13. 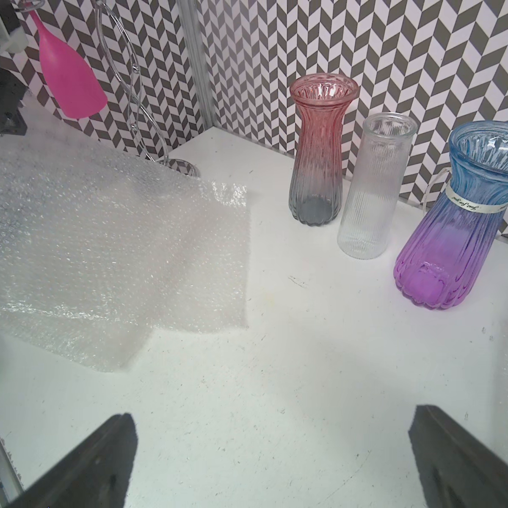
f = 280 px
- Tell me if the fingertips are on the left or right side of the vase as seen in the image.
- Left.
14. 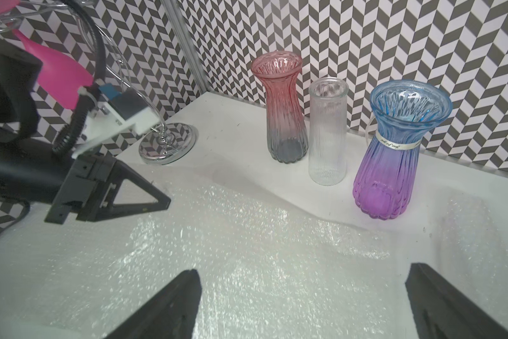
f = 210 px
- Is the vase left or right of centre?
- Right.
